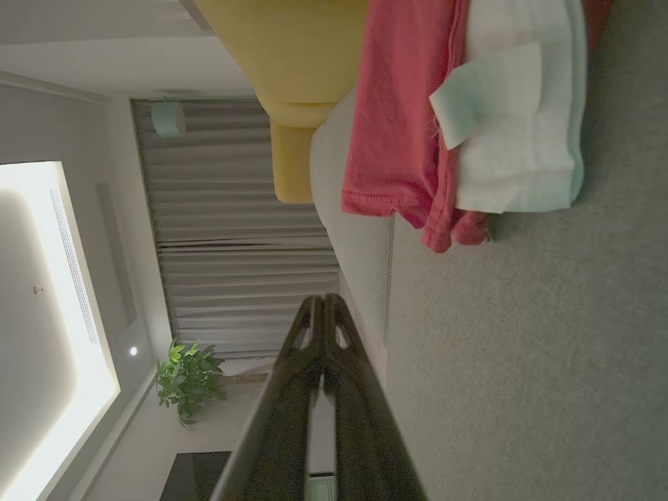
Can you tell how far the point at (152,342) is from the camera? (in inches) around 156.5 inches
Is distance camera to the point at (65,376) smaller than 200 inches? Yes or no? yes
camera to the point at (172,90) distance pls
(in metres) around 3.023 metres
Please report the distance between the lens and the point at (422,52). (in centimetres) around 17.7 centimetres
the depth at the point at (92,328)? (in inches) around 116.7 inches
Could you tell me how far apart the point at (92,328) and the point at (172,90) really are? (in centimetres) around 223.9 centimetres
